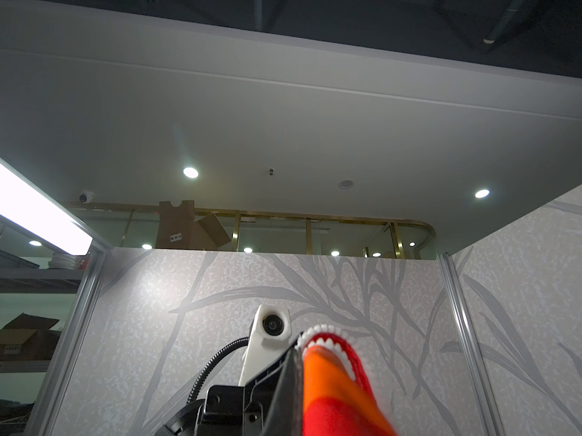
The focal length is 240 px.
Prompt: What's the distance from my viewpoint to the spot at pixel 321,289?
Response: 0.72 m, roughly.

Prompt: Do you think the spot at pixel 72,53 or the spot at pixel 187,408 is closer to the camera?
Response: The spot at pixel 187,408, it seems.

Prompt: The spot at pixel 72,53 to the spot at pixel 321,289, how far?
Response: Somewhere around 1.81 m.

